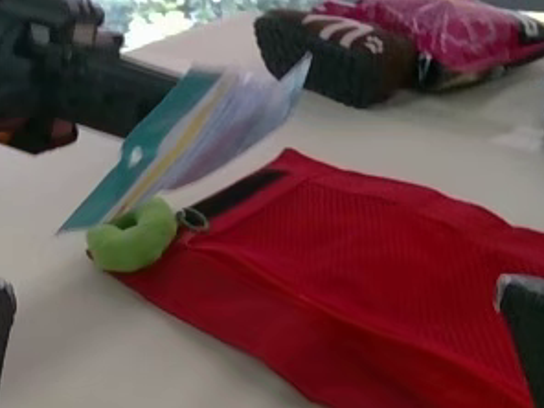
<question>Tell me the distance from the camera to the point at (535, 357).</question>
<answer>Somewhere near 9.6 cm.</answer>
<question>Figure out whether the point at (204, 107) or the point at (506, 265) is nearer the camera.</question>
<answer>The point at (204, 107), it seems.</answer>
<question>Estimate how far from the lens the point at (419, 272) is.</question>
<answer>Approximately 38.4 cm.</answer>
<question>How far off is the point at (267, 190) from whoever took this picture?</question>
<answer>I'd estimate 49.1 cm.</answer>
<question>So how far away from us is the point at (432, 219) in this picture?</question>
<answer>Approximately 42.6 cm.</answer>
<question>How far does the camera sit from the point at (497, 85)?</question>
<answer>Somewhere near 65.6 cm.</answer>
<question>What's the as-the-crow-flies distance from the point at (204, 107) to the point at (419, 272)?</question>
<answer>I get 17.4 cm.</answer>
